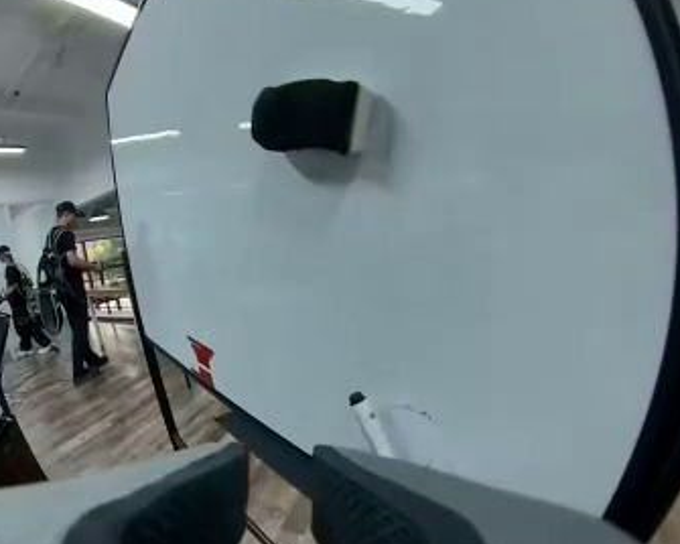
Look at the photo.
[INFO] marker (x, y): x=370, y=423
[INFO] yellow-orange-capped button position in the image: No yellow-orange-capped button in this image.
